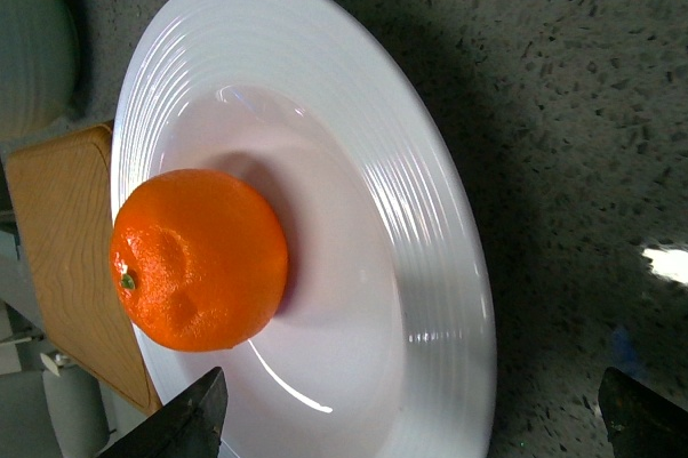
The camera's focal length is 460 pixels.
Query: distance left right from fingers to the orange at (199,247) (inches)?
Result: 2.5 inches left
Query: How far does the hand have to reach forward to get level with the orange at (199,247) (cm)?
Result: 6.2 centimeters
